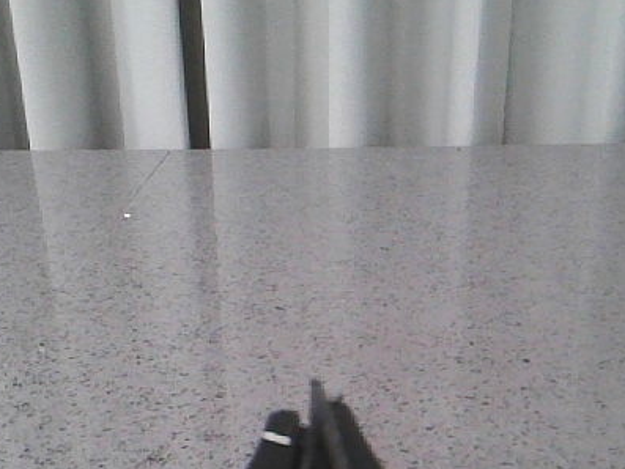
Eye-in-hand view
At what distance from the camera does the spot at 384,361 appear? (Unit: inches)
13.8 in.
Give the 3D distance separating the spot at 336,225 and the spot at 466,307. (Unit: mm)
146 mm.
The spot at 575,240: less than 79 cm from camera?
Yes.
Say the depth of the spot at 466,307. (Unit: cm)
40.3 cm.
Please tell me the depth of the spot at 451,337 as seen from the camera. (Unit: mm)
371 mm.
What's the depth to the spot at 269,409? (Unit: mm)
314 mm.
